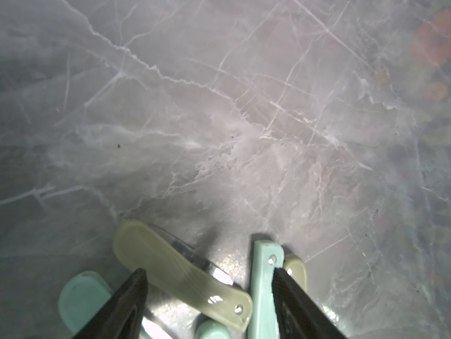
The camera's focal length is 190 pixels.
Question: Would moving the gripper rightward in the image take it from the teal knife at (x=262, y=282) toward the olive knife at (x=162, y=261)?
Answer: No

Question: If the teal knife at (x=262, y=282) were slid straight toward the olive knife at (x=162, y=261), would it move left or right across the image?
Answer: Left

